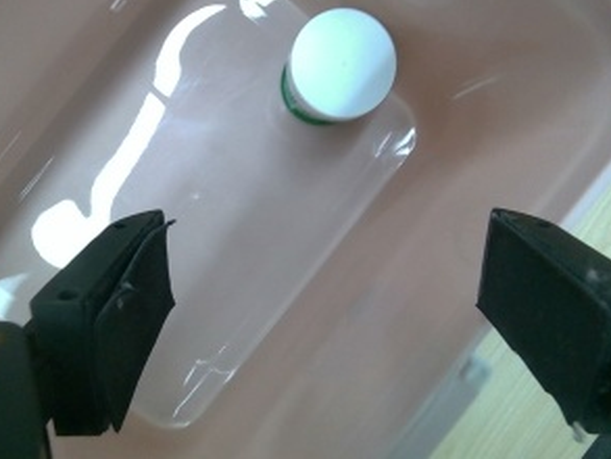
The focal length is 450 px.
> Before I do anything, I need to know how wide the small white-capped bottle is. (in millimetres)
Approximately 42 millimeters
> At what distance from the camera does the small white-capped bottle appear? (in millimetres)
Approximately 169 millimeters
